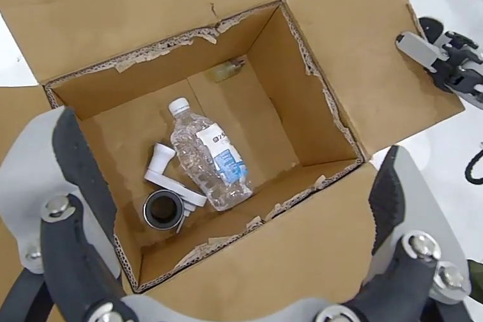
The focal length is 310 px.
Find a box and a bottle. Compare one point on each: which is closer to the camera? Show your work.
Box: pixel (121, 16), depth ≈ 31.6 cm
Bottle: pixel (211, 161), depth ≈ 44.5 cm
Compare the depths: 31.6 < 44.5
Closer: box
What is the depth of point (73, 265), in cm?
7.1
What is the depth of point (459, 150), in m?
1.329
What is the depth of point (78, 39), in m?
0.307
